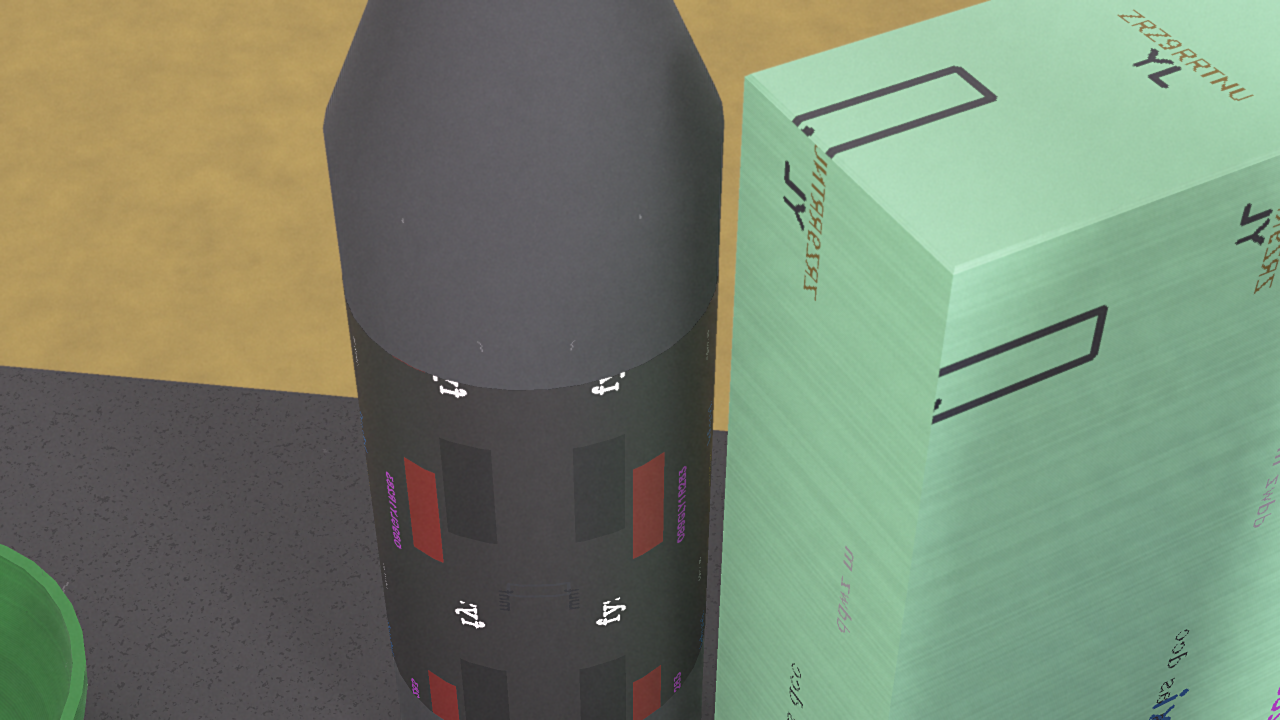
Of the pair the spot at x=760, y=427 and the spot at x=835, y=38, the one farther out is the spot at x=835, y=38.
The camera depth at the spot at x=333, y=290 is 6.7 feet.
Relative to the spot at x=814, y=91, the spot at x=719, y=385 is further back by 5.3 feet.
In this image, the depth of the spot at x=312, y=283 is roughly 6.7 feet.
